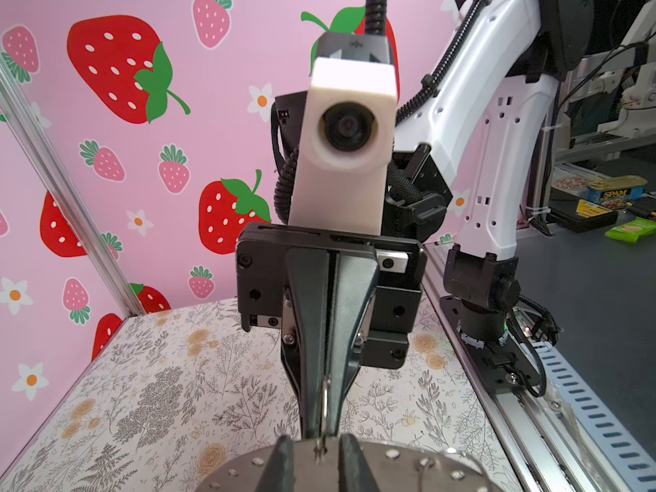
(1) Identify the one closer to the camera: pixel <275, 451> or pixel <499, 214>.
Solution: pixel <275, 451>
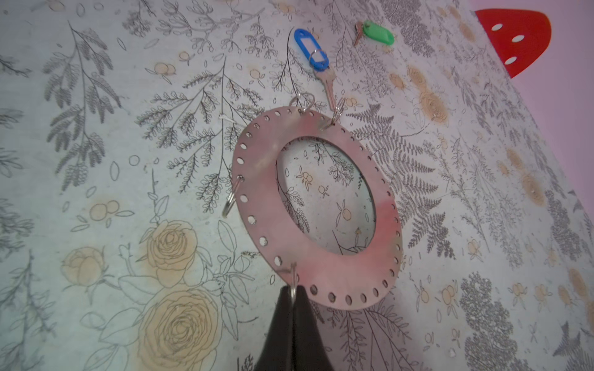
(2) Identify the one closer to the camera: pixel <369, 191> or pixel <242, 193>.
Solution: pixel <242, 193>
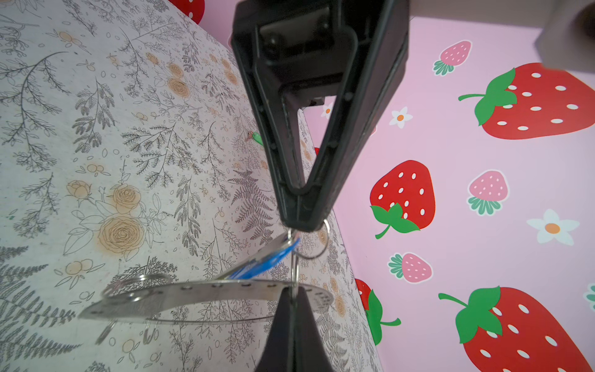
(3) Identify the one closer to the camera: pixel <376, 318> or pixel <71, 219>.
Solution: pixel <71, 219>
